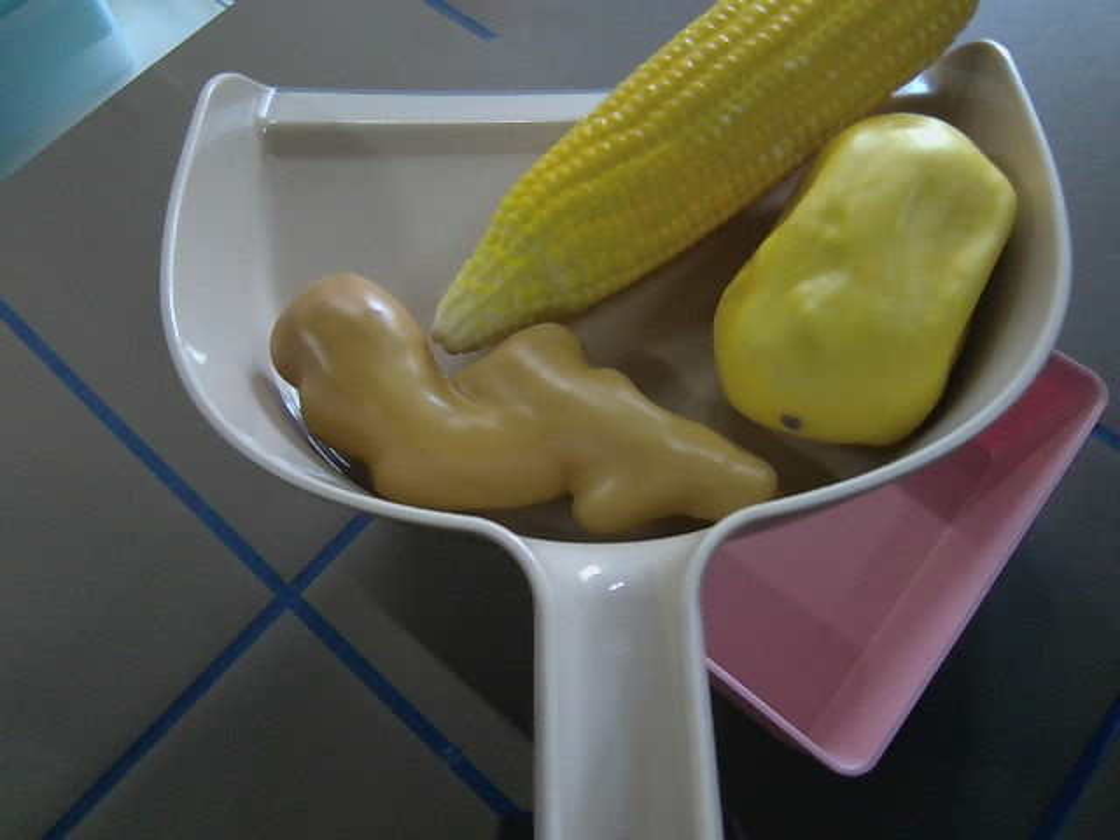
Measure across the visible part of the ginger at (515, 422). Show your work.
Real size ≈ 12.4 cm
Edge pixels: (274, 363), (773, 486)
Apparent size = √((773 − 274)² + (486 − 363)²) = 514 px
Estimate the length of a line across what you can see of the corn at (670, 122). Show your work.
Real size ≈ 4.5 cm
Edge pixels: (633, 74), (737, 210)
Apparent size = √((737 − 633)² + (210 − 74)²) = 171 px
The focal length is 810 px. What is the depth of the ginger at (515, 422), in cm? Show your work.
Distance = focal length × real size / apparent size = 810 × 12.4 / 514 = 19.5 cm
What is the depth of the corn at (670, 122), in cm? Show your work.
Distance = focal length × real size / apparent size = 810 × 4.5 / 171 = 21.3 cm
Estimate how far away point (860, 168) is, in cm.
19.5
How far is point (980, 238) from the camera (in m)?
0.193
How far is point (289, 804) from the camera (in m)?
0.446
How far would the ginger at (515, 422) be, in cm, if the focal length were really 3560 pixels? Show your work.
Distance = focal length × real size / apparent size = 3560 × 12.4 / 514 = 85.9 cm
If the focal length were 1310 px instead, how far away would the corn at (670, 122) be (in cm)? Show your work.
Distance = focal length × real size / apparent size = 1310 × 4.5 / 171 = 34.5 cm
